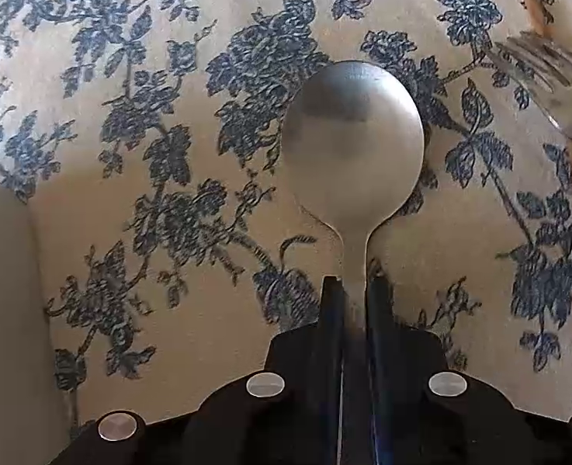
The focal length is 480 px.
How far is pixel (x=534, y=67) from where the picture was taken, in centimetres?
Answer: 14.1 centimetres
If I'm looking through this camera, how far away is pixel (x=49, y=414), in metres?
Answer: 0.134 metres
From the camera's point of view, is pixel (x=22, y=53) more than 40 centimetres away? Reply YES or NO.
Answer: NO
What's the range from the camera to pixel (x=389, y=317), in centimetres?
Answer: 10.3 centimetres
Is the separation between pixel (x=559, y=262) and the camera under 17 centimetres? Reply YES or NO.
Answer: YES
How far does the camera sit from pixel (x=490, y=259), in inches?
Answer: 5.0 inches
